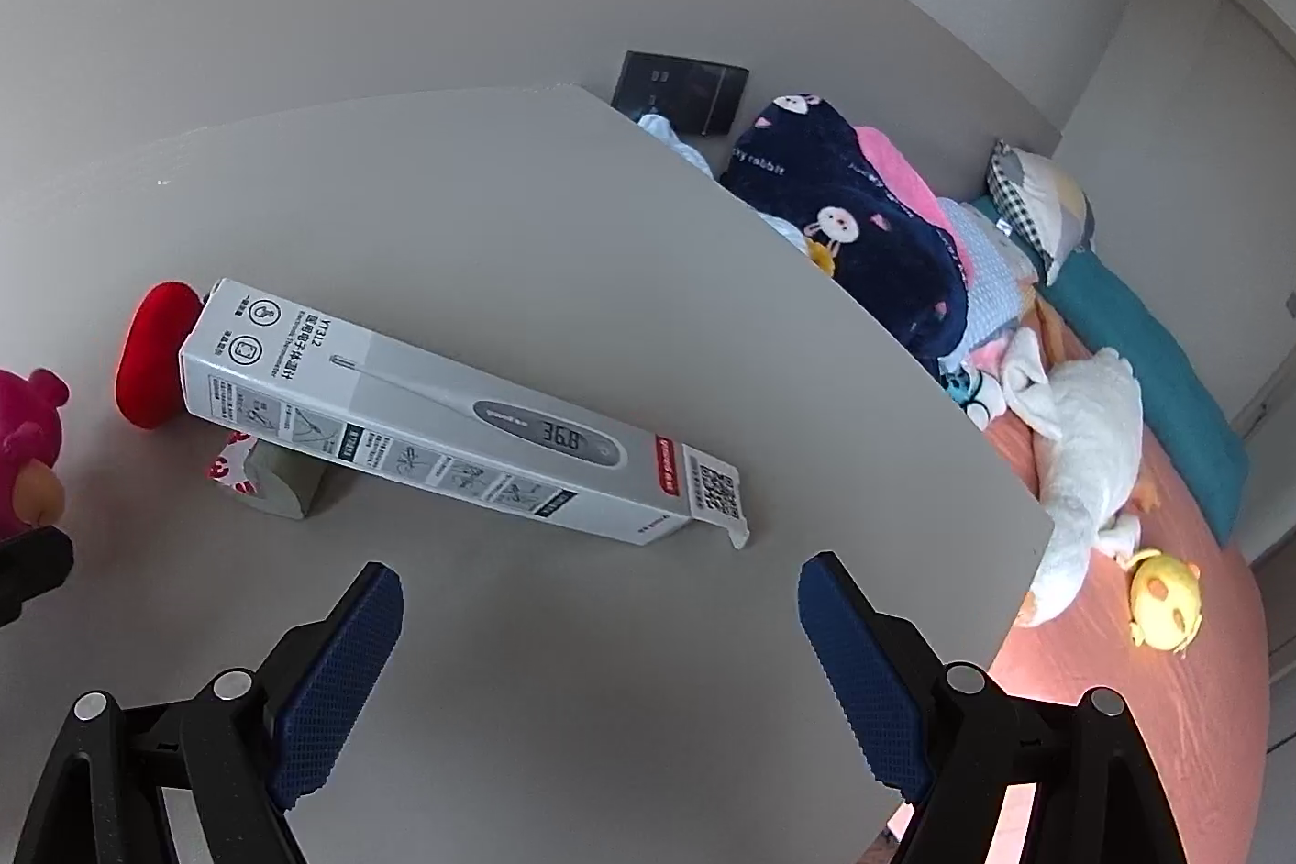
Prompt: teleop here, will the thermometer box at pixel <453, 424> fit between the pads at 2 cm open? Format: JSON
Response: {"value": false}

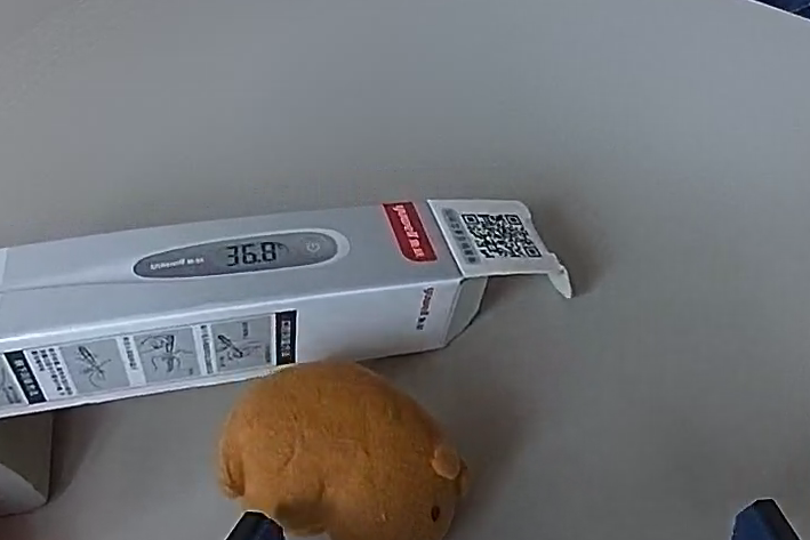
Prompt: teleop here, will the brown plush animal at pixel <342, 472> fit between the pads at 2.2 cm open? Format: JSON
Response: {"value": false}

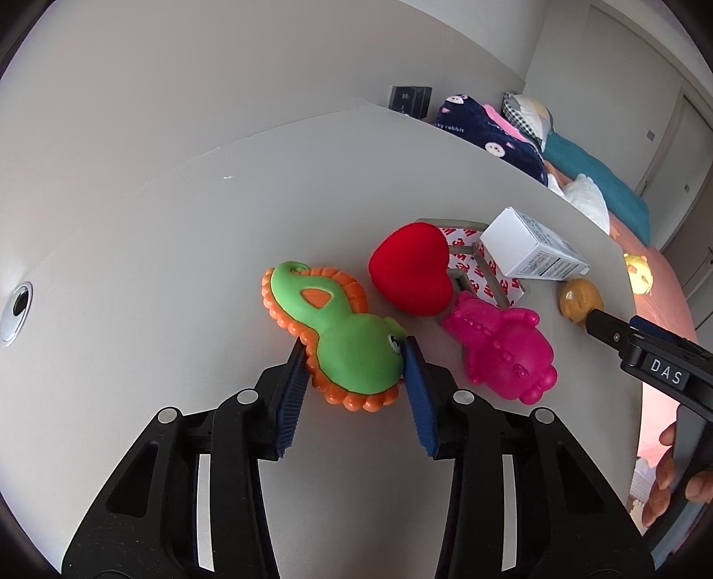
Prompt: teleop here, will the red heart at pixel <412, 270> fit between the pads at 10 cm open? Format: JSON
Response: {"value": true}

